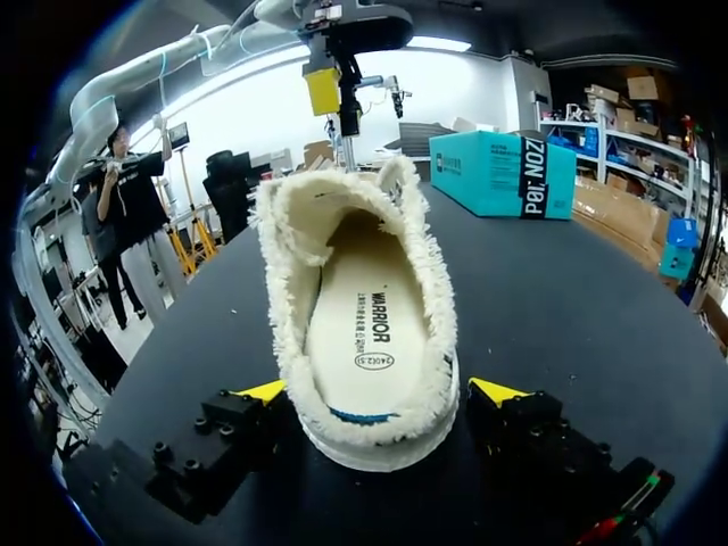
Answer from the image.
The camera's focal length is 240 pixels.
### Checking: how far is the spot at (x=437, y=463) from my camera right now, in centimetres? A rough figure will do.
The z-distance from the camera to the spot at (x=437, y=463) is 8 cm.

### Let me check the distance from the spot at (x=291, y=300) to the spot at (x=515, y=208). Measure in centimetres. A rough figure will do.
The segment joining the spot at (x=291, y=300) and the spot at (x=515, y=208) has a length of 40 cm.

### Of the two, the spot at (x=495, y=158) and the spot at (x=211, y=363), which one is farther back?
Comparing the spot at (x=211, y=363) and the spot at (x=495, y=158), the more distant object is the spot at (x=495, y=158).

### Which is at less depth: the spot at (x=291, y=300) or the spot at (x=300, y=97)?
Of the spot at (x=291, y=300) and the spot at (x=300, y=97), nearest the camera position is the spot at (x=291, y=300).

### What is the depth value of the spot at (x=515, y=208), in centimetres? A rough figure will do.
Seen from the camera, the spot at (x=515, y=208) lies at a depth of 35 cm.

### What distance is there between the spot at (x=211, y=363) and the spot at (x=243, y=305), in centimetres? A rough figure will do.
The spot at (x=211, y=363) and the spot at (x=243, y=305) sit about 7 cm from each other.

